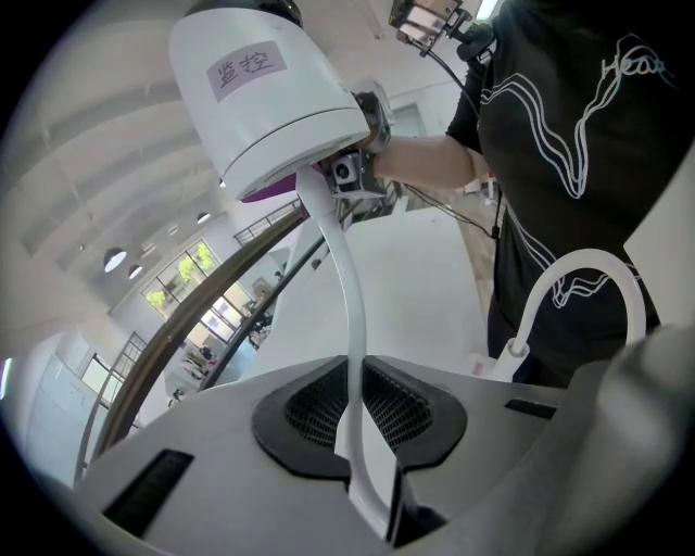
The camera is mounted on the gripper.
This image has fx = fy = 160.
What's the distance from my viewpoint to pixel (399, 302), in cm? 52.3 cm.
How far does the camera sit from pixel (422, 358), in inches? 14.2 in.
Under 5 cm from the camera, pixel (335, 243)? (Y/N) N.
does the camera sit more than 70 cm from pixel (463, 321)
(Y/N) N.
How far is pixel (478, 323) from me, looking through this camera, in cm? 35.9 cm.
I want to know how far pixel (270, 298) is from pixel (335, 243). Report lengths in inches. 29.7 in.
